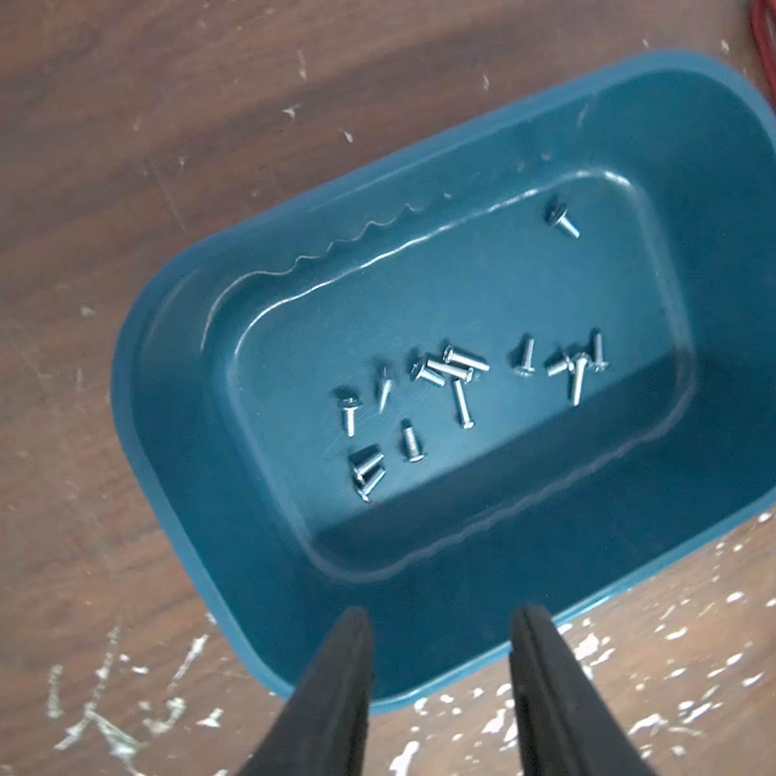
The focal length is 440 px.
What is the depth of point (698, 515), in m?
0.175
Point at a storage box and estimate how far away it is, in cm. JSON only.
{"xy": [172, 402], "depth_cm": 16.0}
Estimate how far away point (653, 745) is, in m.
0.259
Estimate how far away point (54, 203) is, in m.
0.179
